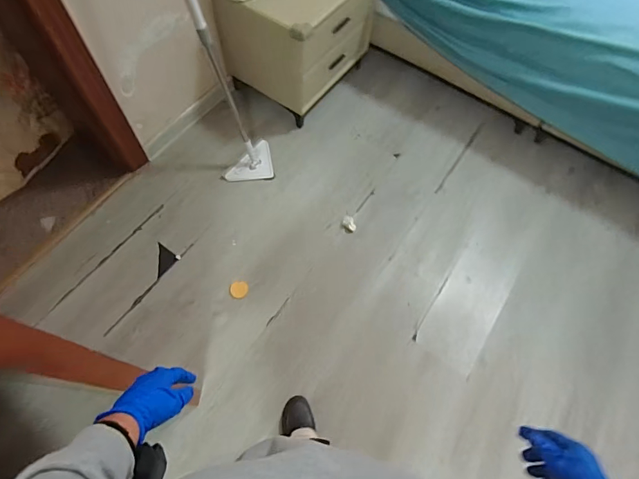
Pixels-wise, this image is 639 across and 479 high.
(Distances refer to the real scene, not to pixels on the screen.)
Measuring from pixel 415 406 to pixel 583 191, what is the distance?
1099 mm

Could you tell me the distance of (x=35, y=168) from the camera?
1.39 metres

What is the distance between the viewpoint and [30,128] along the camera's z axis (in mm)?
1295

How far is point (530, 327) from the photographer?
4.290 feet

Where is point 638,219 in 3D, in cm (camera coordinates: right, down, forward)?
(115.9, -7.7, 145.8)

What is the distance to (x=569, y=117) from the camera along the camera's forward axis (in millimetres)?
1481

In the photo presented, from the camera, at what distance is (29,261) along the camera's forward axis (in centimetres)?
128.6

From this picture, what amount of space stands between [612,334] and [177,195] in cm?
154.9

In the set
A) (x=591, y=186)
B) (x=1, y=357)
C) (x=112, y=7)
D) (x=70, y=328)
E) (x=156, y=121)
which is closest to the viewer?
(x=1, y=357)

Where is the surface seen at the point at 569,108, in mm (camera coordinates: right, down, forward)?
(931, -494, 1462)

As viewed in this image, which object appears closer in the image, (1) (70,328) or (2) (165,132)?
(1) (70,328)

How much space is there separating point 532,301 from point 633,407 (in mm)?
386

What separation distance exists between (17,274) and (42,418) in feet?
1.50

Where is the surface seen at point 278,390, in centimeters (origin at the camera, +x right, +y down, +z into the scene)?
(-12.3, 44.1, 116.9)

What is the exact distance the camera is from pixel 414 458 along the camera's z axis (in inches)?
43.95

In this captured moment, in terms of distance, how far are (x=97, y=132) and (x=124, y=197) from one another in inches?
9.74

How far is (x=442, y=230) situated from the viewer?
1425 mm

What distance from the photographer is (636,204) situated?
1.46 meters

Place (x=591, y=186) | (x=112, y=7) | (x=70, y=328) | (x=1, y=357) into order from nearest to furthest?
1. (x=1, y=357)
2. (x=112, y=7)
3. (x=70, y=328)
4. (x=591, y=186)

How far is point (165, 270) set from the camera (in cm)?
131.7

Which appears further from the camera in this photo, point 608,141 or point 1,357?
point 608,141

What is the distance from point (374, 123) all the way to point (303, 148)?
320 millimetres
